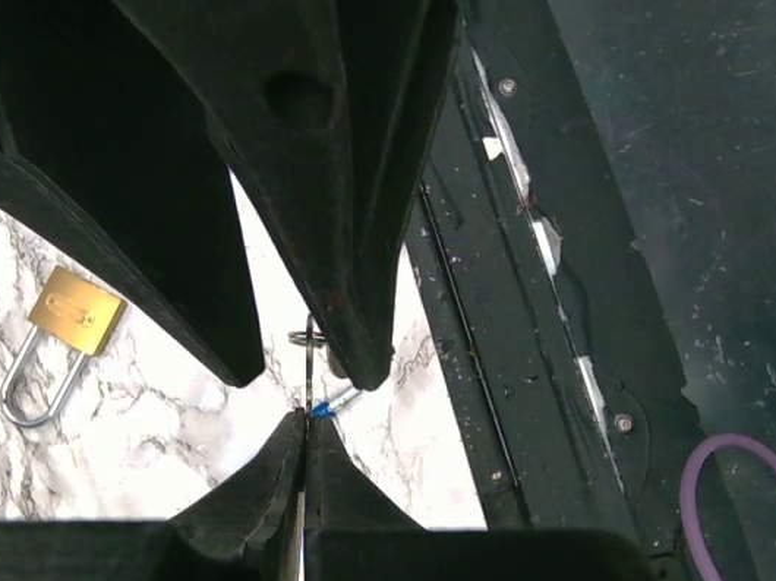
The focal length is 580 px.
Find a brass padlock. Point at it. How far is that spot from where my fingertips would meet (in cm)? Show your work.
Where the fingertips would meet: at (308, 430), depth ≈ 14.9 cm
Brass padlock: at (73, 310), depth ≈ 39.8 cm
Ahead = object depth − fingertip depth = 39.8 − 14.9 = 24.9 cm
Right of the fingertips ≈ -17.4 cm
Down from the fingertips ≈ -5.2 cm
Total distance = √(ahead² + right² + down²) = √(24.9² + (-17.4)² + (-5.2)²) = 30.8 cm
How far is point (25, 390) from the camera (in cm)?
41.3
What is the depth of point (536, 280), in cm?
38.6
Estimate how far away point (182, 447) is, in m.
0.399
